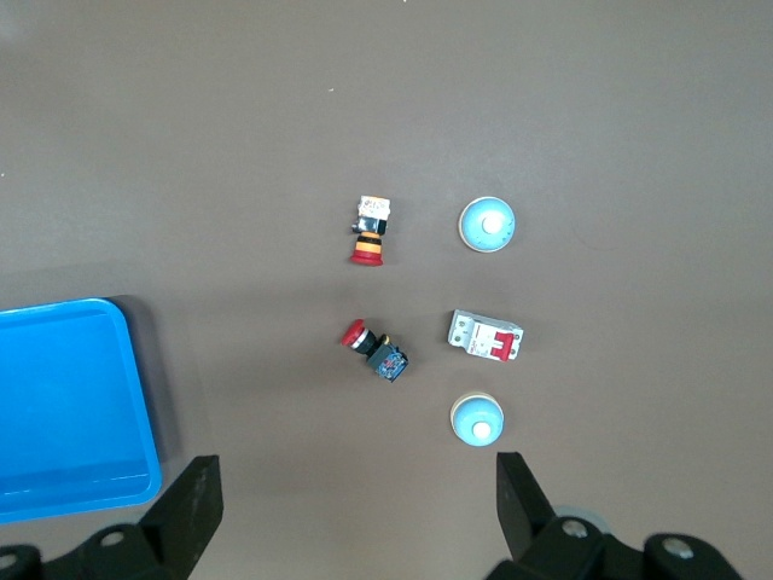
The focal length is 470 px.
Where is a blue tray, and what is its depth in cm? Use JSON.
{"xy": [76, 438], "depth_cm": 59.6}
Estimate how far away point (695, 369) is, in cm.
57.3
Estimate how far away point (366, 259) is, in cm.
53.1
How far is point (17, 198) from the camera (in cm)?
55.9
